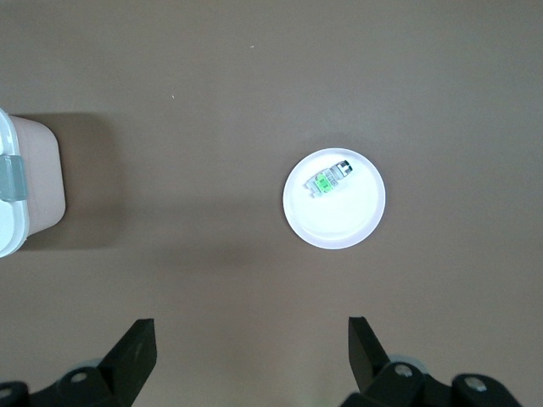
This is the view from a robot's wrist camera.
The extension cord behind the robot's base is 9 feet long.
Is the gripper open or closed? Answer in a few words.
It is open.
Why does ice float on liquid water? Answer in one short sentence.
Ice is less dense than liquid water.
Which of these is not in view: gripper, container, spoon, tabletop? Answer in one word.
Spoon
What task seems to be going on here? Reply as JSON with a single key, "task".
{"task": "possibly moving a small clear and green object to or from a round white disc"}
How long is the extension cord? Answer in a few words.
9 feet
distance camera the surface at 515,200
Use inches. Just the number.
23.6
Compute the depth of the round white plate at pixel 335,229 in camera coordinates. Use inches. Just the number.
24.1
